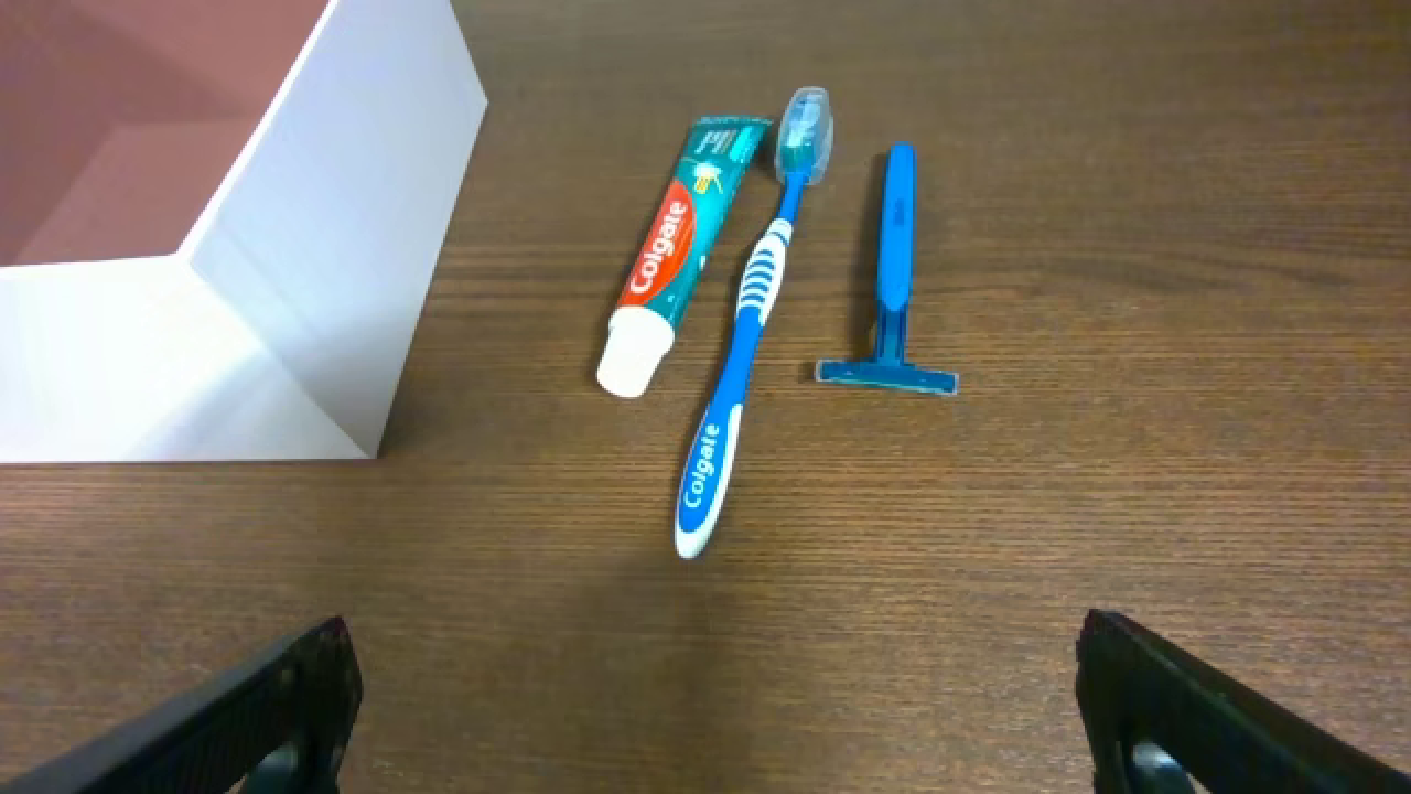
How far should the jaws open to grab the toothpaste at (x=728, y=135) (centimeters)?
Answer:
I'd say 2.1 cm.
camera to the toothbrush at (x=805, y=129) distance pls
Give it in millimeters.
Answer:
It's 270 mm away.
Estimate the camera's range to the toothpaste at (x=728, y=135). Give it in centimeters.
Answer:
Maybe 28.8 cm.
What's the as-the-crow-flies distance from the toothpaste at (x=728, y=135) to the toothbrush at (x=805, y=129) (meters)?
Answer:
They're about 0.034 m apart.
